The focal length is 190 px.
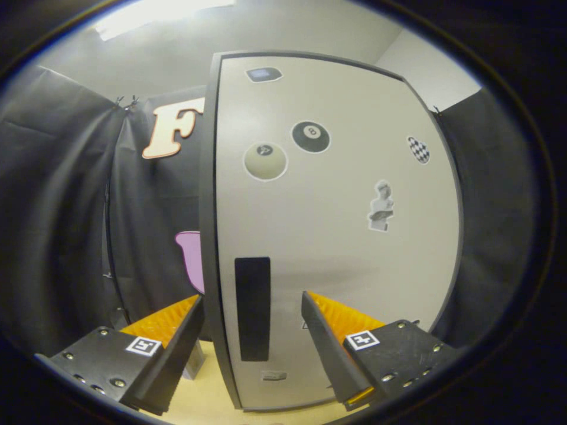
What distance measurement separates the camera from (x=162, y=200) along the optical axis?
1.652 feet

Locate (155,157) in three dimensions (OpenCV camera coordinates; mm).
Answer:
(-415, -217, 515)

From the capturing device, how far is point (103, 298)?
0.38 metres

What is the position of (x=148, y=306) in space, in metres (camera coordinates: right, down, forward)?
(-0.419, 0.349, 0.436)

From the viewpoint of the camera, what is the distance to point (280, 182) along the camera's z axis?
17.0cm

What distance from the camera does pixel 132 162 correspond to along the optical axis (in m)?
0.50

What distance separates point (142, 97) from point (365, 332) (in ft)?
3.51

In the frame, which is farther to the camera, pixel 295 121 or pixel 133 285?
pixel 133 285

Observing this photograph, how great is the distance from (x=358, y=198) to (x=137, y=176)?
0.65 meters

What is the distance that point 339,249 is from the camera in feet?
0.56

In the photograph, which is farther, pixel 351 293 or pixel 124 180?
pixel 124 180

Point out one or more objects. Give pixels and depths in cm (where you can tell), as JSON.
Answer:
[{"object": "dark handle", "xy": [253, 308]}, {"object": "cabinet door", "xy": [342, 236], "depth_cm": 17.2}, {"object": "table", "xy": [200, 401]}]

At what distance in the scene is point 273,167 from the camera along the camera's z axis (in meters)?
0.17

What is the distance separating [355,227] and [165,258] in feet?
1.75

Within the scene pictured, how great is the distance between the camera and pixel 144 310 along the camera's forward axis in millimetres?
428

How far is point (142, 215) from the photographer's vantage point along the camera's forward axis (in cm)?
48.5

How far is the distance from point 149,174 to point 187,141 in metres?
0.18
